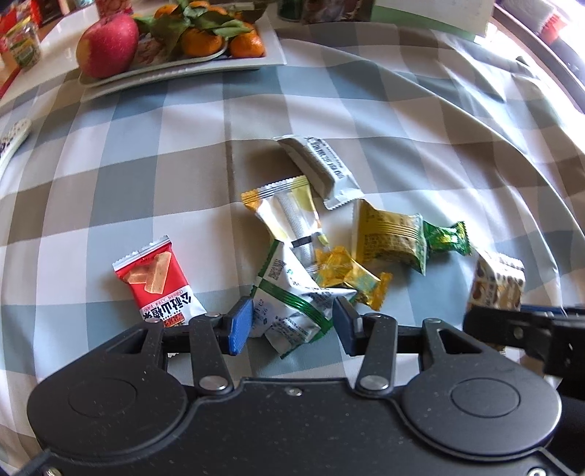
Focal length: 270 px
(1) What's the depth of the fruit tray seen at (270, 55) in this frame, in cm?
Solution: 25.7
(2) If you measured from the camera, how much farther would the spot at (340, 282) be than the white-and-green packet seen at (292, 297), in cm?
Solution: 3.2
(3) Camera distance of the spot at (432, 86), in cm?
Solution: 28.7
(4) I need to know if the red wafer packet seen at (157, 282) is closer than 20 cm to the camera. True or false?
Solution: True.
